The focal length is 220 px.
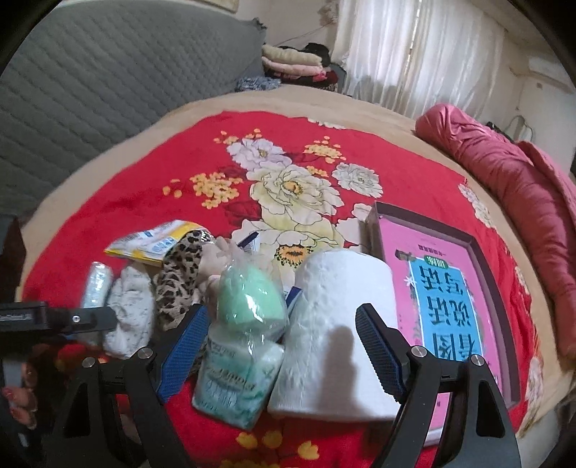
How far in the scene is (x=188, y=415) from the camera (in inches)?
5.16

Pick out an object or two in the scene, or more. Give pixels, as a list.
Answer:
- clear bag (248, 299)

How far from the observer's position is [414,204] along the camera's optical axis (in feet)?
1.29

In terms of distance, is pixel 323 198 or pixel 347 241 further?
pixel 323 198

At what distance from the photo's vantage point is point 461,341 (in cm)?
18.9

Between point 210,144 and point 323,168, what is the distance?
0.26m

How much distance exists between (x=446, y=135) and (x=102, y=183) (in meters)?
1.26

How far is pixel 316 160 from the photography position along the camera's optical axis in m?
0.45

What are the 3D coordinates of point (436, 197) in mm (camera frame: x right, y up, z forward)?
(366, 119, 434)

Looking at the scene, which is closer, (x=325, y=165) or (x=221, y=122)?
(x=325, y=165)

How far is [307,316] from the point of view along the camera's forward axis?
138 mm

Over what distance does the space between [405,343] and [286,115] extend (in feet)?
2.54

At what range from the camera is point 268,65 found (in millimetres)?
1375

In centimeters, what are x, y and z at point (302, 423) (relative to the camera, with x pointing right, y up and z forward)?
(1.5, -14.4, 13.9)

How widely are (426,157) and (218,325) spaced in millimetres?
869

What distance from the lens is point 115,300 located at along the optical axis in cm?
15.1

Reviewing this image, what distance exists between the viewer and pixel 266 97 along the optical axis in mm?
935
